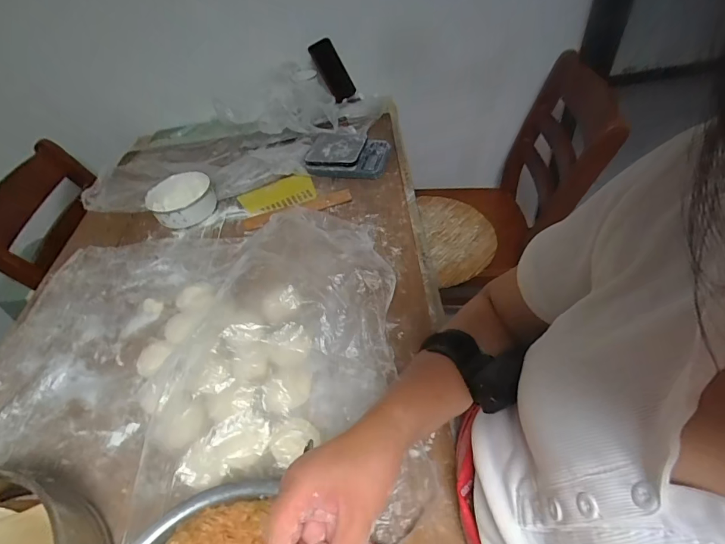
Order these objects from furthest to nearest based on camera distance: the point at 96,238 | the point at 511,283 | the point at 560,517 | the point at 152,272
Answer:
the point at 96,238 > the point at 152,272 > the point at 511,283 > the point at 560,517

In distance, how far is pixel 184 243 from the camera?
0.796 metres

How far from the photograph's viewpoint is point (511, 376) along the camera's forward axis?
1.048 ft

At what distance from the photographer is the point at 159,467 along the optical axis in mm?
460

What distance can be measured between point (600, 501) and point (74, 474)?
620 millimetres

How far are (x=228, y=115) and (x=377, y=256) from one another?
2.296 feet

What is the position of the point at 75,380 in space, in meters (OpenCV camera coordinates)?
(-0.462, 0.175, 0.623)

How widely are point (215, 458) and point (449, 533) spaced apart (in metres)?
0.283

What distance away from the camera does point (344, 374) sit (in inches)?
22.12

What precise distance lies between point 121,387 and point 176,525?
0.906 ft

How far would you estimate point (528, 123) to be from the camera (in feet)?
3.734

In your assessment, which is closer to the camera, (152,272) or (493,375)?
(493,375)

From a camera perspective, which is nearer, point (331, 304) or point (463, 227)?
point (331, 304)

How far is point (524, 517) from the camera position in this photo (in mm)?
287

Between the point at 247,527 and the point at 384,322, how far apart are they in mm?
316

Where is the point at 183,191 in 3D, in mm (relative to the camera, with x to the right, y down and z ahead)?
(-412, -186, 891)

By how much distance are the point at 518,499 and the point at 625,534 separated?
0.103 m

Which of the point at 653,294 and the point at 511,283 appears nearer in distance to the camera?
the point at 653,294

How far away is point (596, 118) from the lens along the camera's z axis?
1.360 m

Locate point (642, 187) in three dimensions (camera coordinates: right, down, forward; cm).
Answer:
(16.9, -5.1, 23.4)

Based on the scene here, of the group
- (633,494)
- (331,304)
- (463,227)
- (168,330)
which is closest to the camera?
(633,494)

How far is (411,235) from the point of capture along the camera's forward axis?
73.5cm

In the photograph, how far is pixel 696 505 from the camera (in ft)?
0.596
